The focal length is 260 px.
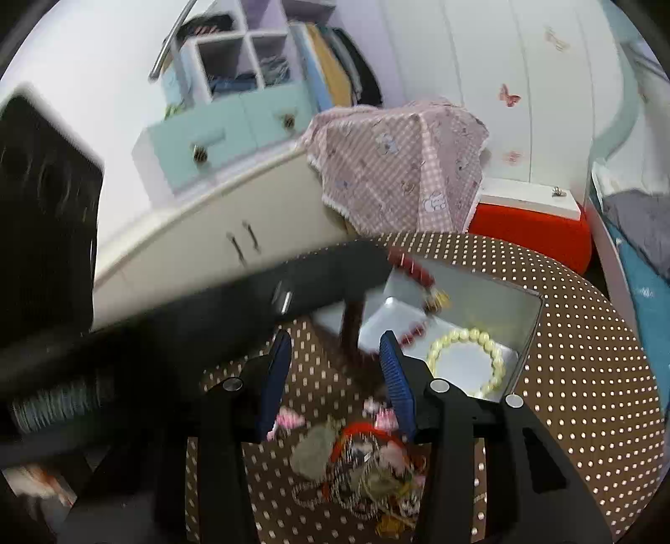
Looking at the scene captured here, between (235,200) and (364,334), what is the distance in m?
0.678

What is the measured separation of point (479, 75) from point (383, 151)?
0.833m

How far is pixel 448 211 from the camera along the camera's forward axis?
76.1 cm

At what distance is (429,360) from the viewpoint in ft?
0.602

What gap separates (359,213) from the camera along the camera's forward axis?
1034 mm

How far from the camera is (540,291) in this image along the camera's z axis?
20.0cm

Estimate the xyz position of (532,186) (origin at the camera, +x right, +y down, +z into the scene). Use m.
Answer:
(1.056, -0.468, 1.025)

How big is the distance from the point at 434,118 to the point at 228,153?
2.358 ft

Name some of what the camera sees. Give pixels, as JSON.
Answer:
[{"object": "tin", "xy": [529, 327]}, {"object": "worktop", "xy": [585, 355]}]

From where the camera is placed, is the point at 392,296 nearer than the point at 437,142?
Yes

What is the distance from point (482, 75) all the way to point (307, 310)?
150.4 centimetres

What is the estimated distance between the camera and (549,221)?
84.9 centimetres

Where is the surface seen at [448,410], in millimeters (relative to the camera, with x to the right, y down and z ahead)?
(33, 39, 62)

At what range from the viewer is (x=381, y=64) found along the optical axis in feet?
3.480

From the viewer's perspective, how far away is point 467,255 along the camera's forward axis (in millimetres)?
276

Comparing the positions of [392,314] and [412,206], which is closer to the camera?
[392,314]

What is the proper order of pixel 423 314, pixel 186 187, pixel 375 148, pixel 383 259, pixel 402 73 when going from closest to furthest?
pixel 383 259 < pixel 423 314 < pixel 186 187 < pixel 375 148 < pixel 402 73

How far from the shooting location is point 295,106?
91.3cm
